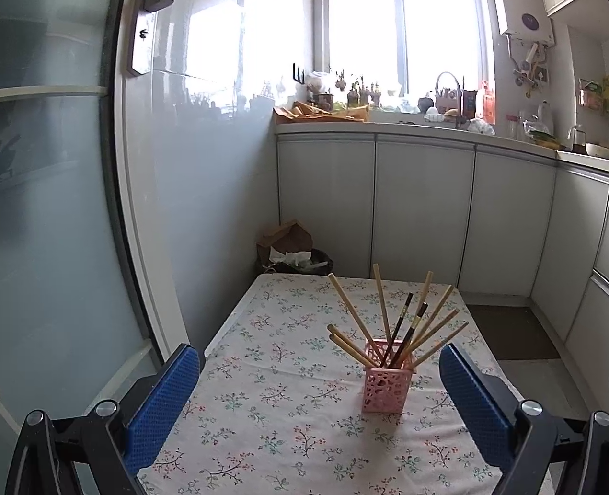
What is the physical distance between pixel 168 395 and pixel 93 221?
1.001 ft

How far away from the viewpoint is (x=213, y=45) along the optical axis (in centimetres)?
62.3

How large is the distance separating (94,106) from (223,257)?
1.985 feet

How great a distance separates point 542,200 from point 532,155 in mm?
190

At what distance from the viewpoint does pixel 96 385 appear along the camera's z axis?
0.278 metres

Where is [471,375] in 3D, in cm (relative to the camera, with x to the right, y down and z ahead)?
(5.5, 4.2, 7.9)

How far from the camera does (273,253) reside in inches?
40.91

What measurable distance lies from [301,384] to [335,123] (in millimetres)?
922

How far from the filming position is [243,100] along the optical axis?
840 millimetres

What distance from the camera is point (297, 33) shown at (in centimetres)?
123.0

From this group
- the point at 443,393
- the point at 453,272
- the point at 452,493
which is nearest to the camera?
the point at 452,493

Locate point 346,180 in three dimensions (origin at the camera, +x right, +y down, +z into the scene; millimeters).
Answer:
(162, -261, 1128)

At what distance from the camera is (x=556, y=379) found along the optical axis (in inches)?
26.80

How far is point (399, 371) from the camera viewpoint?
36.7cm

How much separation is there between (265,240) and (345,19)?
4.937 ft

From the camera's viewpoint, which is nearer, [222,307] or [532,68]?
[222,307]

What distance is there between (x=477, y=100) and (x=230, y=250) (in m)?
1.539

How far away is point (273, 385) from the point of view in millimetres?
473

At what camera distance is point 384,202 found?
1.118 metres

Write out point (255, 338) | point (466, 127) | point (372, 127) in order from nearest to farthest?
point (255, 338)
point (372, 127)
point (466, 127)

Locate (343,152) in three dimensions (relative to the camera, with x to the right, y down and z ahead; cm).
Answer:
(14.7, -36.8, 109.3)

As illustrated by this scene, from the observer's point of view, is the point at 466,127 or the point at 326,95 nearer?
the point at 466,127

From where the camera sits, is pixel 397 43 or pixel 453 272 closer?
pixel 453 272
